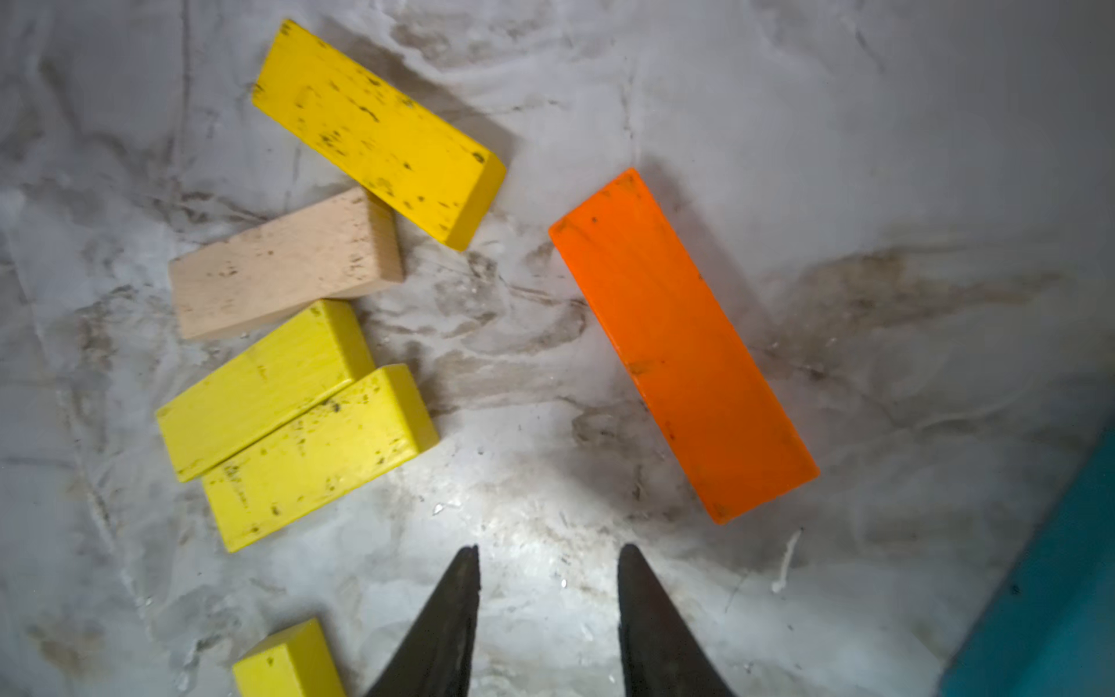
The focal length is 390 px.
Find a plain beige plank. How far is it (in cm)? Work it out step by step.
Position in the image: (327, 250)
Edges: (270, 221), (298, 310)
Size in pixels = √((298 − 270)² + (310 − 221)²) = 93 px
Real size ≈ 3.1 cm
Distance = focal length × real size ÷ size in pixels = 390 × 3.1 ÷ 93 = 13.0 cm
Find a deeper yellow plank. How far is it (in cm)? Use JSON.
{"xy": [435, 175], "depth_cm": 12.0}
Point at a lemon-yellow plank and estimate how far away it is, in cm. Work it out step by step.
Position in the image: (369, 427)
Edges: (296, 419), (338, 497)
Size in pixels = √((338 − 296)² + (497 − 419)²) = 89 px
Real size ≈ 2.9 cm
Distance = focal length × real size ÷ size in pixels = 390 × 2.9 ÷ 89 = 12.7 cm
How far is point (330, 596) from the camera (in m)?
0.15
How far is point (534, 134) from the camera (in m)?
0.13
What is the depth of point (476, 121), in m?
0.13
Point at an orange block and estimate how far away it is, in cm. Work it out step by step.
Position in the image: (714, 405)
Edges: (631, 376), (727, 320)
Size in pixels = √((727 − 631)² + (376 − 320)²) = 111 px
Real size ≈ 2.8 cm
Distance = focal length × real size ÷ size in pixels = 390 × 2.8 ÷ 111 = 9.8 cm
